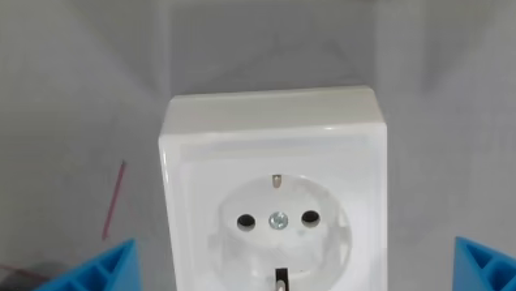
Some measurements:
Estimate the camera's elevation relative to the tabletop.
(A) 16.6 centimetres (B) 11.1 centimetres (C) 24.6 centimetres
(C) 24.6 centimetres
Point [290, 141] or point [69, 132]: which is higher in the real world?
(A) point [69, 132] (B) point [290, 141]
(B) point [290, 141]
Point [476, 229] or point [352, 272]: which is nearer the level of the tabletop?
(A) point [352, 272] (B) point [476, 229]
(B) point [476, 229]
